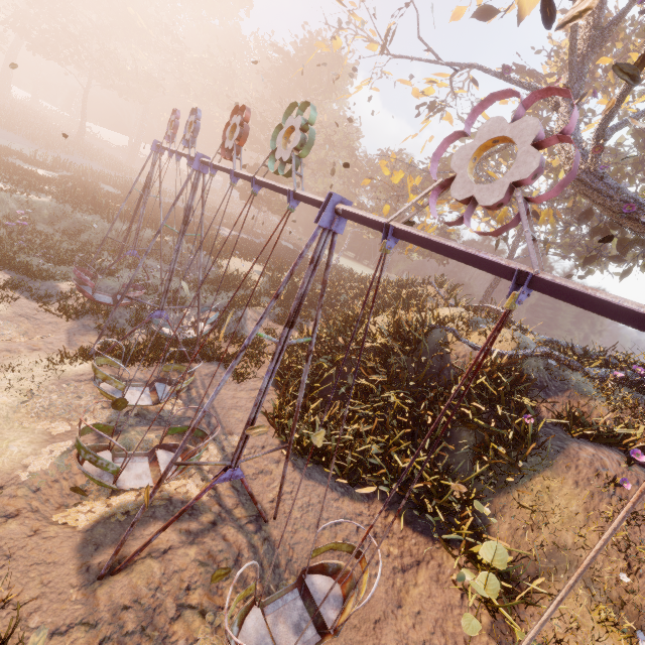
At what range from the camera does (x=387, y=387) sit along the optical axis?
32.2ft

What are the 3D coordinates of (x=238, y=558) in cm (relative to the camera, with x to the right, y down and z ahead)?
(-152, 428, 584)

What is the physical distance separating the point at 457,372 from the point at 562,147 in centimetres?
929

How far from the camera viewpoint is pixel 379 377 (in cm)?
1069

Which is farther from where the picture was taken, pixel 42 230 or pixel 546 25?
pixel 42 230

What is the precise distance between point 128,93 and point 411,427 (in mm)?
65095

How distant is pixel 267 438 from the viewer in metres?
8.92

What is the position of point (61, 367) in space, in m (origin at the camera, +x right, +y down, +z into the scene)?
(-6.69, 1.15, 8.28)

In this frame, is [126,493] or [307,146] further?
[126,493]

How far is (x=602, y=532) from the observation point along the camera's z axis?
7.15 metres

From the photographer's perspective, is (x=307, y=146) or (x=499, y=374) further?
(x=499, y=374)

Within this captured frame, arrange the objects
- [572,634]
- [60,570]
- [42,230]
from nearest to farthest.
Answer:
[60,570] → [572,634] → [42,230]

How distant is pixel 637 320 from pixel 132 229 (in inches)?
924

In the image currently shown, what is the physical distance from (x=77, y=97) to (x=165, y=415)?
102 m

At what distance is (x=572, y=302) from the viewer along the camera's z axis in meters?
2.12

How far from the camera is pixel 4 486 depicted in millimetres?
5363

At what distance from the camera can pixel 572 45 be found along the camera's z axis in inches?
461

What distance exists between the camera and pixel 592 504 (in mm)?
7613

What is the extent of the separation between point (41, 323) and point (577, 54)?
70.0ft

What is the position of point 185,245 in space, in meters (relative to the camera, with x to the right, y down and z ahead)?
(-9.09, -5.13, 21.47)

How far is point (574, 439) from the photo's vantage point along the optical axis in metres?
9.04

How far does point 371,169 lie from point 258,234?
23.5m

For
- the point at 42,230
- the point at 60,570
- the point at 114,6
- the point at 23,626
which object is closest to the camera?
the point at 23,626
